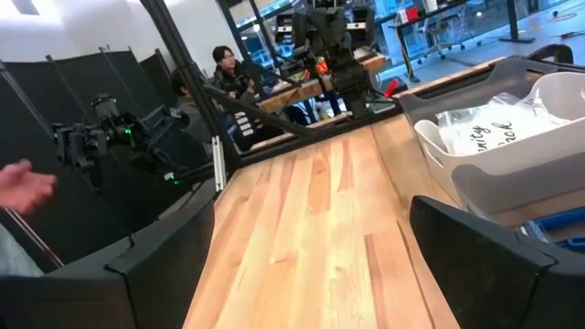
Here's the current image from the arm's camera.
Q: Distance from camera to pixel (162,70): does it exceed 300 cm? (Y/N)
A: Y
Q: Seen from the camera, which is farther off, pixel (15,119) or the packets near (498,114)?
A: It would be pixel (15,119).
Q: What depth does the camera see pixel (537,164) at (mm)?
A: Approximately 292 mm.
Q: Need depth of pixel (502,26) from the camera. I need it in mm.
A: Approximately 4405 mm.
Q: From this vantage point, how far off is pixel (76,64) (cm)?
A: 282.6 cm.
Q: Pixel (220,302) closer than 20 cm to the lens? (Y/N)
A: N
